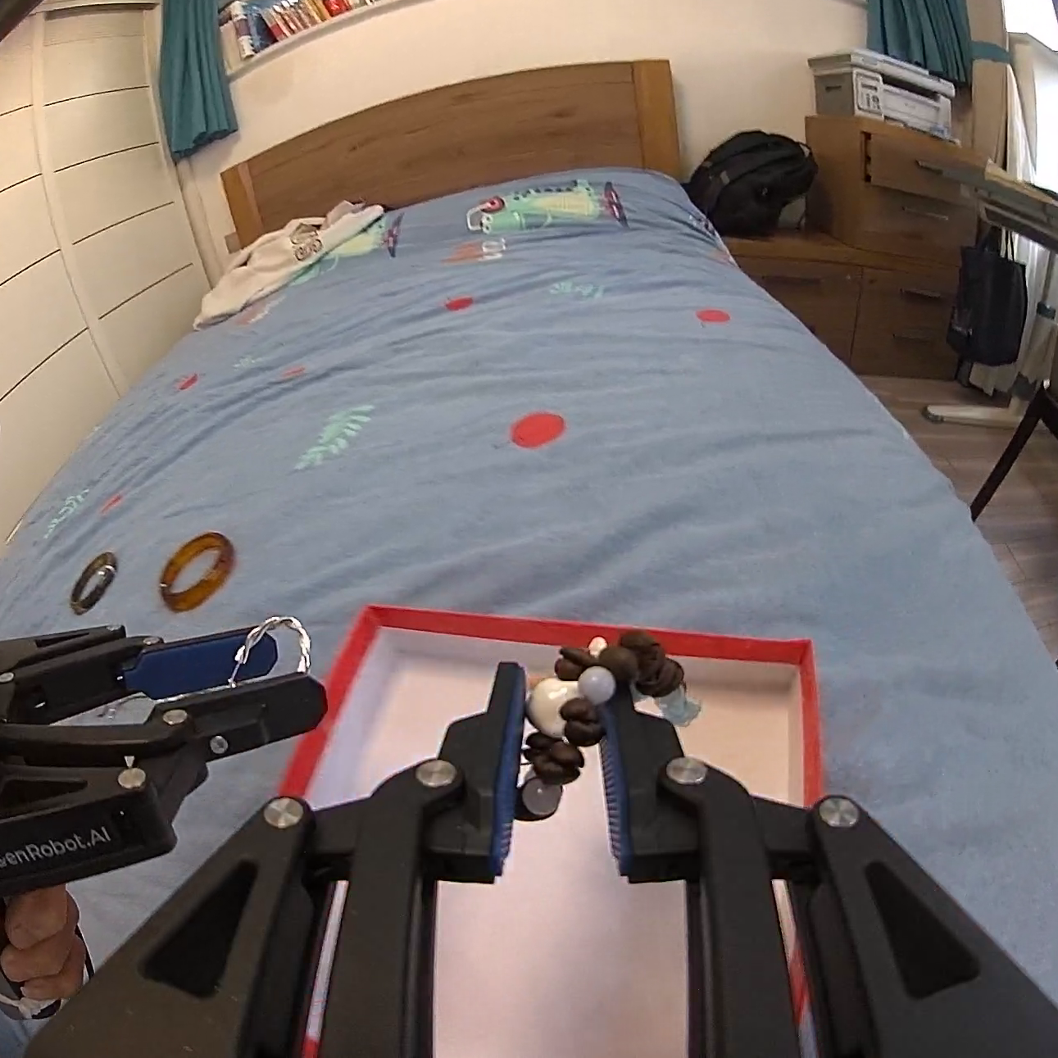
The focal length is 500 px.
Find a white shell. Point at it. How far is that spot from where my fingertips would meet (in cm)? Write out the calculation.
Where the fingertips would meet: at (563, 683), depth ≈ 12.9 cm
White shell: at (551, 693), depth ≈ 11.4 cm
Ahead = object depth - fingertip depth = 11.4 - 12.9 = -1.5 cm
Right of the fingertips ≈ -0.3 cm
Down from the fingertips ≈ -0.2 cm
Straight-line distance = √(ahead² + right² + down²) = √((-1.5)² + (-0.3)² + (-0.2)²) = 1.5 cm
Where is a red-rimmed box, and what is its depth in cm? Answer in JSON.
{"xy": [565, 960], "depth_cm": 14.3}
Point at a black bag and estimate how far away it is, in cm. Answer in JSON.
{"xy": [756, 171], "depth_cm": 103.4}
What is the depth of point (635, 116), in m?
1.103
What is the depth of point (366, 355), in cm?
57.2
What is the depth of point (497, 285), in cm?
70.2
